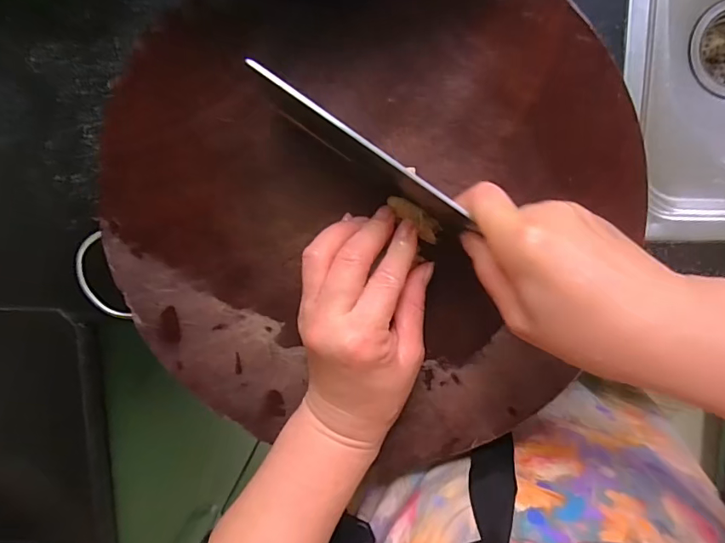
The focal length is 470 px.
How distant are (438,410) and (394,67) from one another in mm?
241

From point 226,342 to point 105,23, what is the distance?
0.799ft

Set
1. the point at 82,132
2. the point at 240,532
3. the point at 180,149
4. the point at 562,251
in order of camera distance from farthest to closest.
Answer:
1. the point at 82,132
2. the point at 180,149
3. the point at 240,532
4. the point at 562,251

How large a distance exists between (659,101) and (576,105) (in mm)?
102

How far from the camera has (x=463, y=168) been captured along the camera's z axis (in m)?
0.31

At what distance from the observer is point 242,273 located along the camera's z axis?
0.33 m

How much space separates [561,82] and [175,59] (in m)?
0.25

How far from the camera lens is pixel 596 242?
218mm

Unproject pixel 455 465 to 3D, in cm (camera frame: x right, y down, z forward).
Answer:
(7.2, 14.6, 36.1)

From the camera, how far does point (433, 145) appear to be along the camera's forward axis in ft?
1.02

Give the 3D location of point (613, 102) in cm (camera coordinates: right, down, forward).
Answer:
(16.6, -11.1, 29.4)

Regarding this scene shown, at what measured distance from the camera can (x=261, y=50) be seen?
303 millimetres

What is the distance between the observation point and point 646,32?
12.54 inches

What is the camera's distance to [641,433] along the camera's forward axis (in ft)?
1.51

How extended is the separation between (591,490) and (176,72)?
1.228ft

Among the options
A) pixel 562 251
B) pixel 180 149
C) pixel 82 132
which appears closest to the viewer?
pixel 562 251

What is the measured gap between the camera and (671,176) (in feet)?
1.14

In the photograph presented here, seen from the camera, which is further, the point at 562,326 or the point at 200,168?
the point at 200,168

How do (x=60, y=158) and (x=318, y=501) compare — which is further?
(x=60, y=158)

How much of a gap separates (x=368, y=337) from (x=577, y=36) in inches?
9.19

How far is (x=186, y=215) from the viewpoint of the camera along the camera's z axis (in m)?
0.33

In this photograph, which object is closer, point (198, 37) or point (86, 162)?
point (198, 37)

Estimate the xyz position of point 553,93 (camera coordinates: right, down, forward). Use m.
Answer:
(0.125, -0.117, 0.295)
